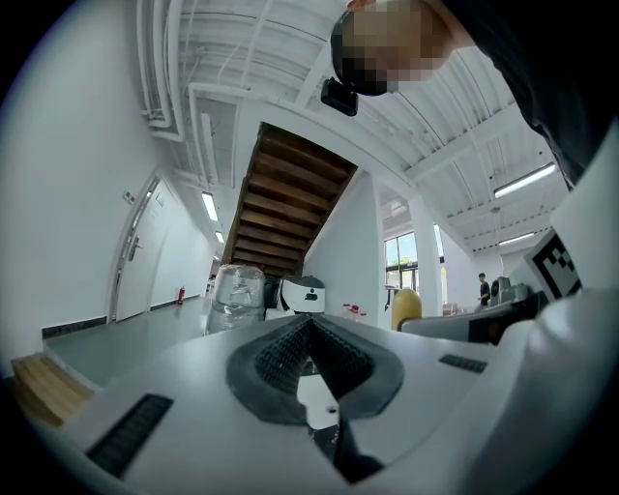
1. How much more depth does point (242, 257) have than the soap at (406, 307)? Answer in a sentence.
The camera's distance to point (242, 257) is greater than its distance to the soap at (406, 307) by 223 cm.
2. Need depth of point (419, 256) from the camera. Answer in a sentence.
From where the picture was taken, point (419, 256) is about 166 cm away.
3. Under 200 cm from the camera, point (260, 125)?
Yes
4. Let me know the depth of point (238, 207). Tell me briefly.
The image puts point (238, 207) at a depth of 184 cm.
5. Depth estimate for point (258, 163), please. Tell me briefly.
The distance between the lens and point (258, 163) is 155 cm.
6. Which of point (259, 209) and point (179, 230) is the camera farther from? Answer in a sentence.
Looking at point (259, 209) and point (179, 230), the one further back is point (179, 230).
